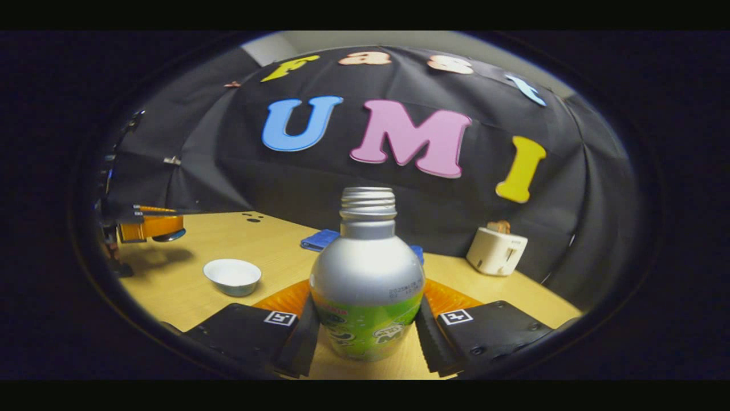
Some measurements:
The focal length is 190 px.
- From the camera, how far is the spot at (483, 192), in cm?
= 52.4
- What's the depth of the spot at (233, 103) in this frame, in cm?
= 44.0
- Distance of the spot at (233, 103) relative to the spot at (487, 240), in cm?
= 108.3
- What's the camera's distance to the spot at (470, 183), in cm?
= 52.7
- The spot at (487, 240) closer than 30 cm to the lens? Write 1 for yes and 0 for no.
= 0
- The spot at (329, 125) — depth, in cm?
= 54.7
